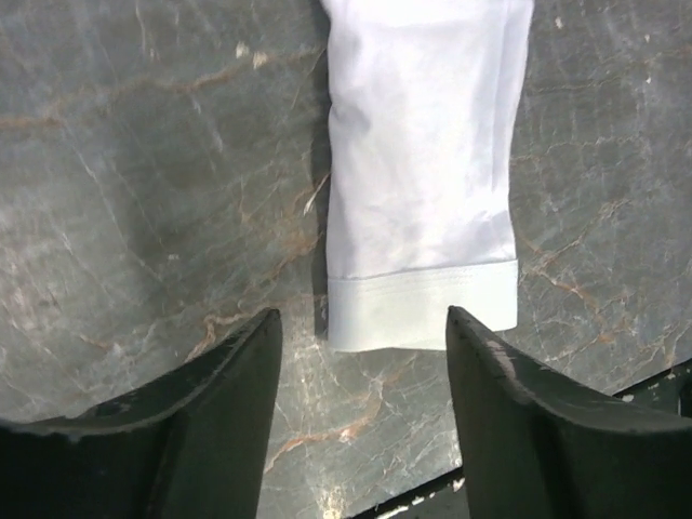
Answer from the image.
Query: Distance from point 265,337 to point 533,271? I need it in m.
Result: The distance of point 533,271 from point 265,337 is about 0.178 m.
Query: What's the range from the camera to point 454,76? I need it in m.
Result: The estimated depth of point 454,76 from the camera is 0.195 m.
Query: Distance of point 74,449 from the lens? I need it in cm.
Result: Point 74,449 appears at a camera distance of 4.5 cm.
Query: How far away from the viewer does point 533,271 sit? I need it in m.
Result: The camera sees point 533,271 at a depth of 0.251 m.
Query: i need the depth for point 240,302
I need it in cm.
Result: Measured from the camera, point 240,302 is 19.0 cm away.
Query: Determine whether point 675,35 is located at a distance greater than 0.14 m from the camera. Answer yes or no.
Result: yes
